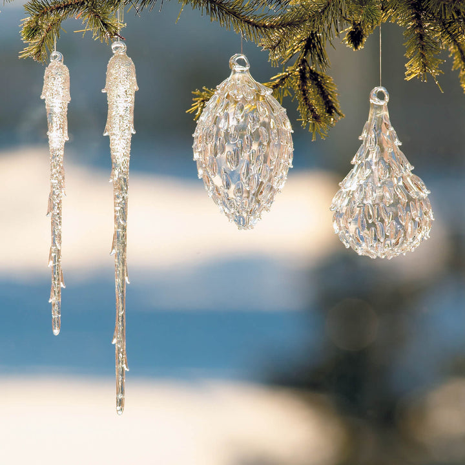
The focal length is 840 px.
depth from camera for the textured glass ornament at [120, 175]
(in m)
0.566m

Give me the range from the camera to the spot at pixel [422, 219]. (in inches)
23.4in

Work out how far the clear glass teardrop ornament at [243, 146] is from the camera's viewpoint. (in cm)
56.0cm

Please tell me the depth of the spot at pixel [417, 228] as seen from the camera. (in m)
0.593m

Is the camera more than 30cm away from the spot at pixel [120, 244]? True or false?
True

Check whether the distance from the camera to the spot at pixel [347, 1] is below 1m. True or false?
True

